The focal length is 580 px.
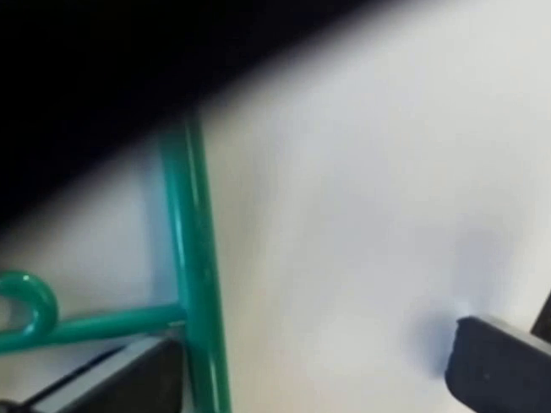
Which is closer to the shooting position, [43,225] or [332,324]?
[43,225]

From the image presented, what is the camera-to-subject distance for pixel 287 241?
0.425 feet

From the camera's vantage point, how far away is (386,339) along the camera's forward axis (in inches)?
5.61

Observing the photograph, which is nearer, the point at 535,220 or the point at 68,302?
the point at 68,302

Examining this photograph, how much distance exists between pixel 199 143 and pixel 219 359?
49 millimetres

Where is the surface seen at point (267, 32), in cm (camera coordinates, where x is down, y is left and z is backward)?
(-3.5, 0.2, -11.9)

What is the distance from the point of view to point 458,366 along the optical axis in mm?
147

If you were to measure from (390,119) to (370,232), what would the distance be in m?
0.03

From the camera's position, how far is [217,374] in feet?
0.43

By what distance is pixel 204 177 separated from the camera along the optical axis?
0.398ft

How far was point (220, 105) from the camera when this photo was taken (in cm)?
12.0

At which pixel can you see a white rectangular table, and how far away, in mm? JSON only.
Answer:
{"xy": [362, 210], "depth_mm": 133}

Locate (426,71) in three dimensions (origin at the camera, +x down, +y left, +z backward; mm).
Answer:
(-28, -31, -130)

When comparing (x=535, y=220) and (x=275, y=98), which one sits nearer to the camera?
(x=275, y=98)

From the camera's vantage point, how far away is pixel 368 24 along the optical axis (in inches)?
4.88

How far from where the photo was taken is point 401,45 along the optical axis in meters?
0.13

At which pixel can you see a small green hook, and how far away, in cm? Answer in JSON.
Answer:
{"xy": [46, 307], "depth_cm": 11.7}

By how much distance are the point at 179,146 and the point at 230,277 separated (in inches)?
1.23

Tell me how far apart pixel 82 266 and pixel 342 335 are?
0.06m

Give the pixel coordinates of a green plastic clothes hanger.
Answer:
[196,269]
